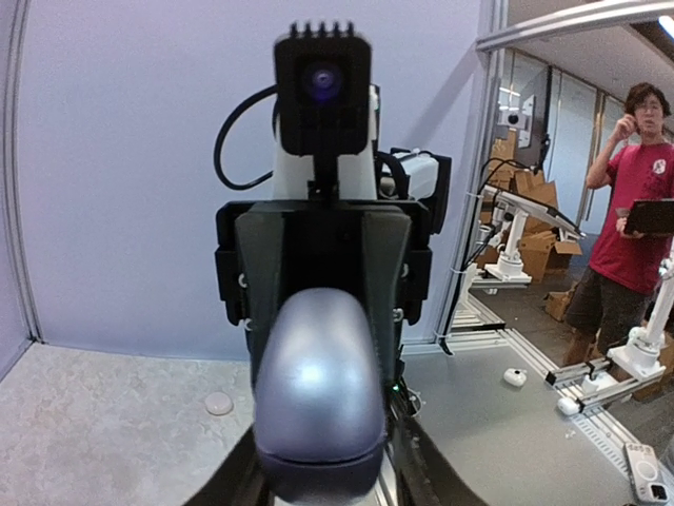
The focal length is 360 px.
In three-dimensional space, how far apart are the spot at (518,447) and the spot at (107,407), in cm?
74.2 centimeters
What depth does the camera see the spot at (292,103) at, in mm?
Roughly 131 millimeters.
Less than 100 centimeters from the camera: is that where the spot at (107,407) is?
yep
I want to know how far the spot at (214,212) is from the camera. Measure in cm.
67.1 centimeters.
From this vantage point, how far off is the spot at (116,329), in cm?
70.2 centimeters or so.
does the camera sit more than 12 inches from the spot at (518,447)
yep
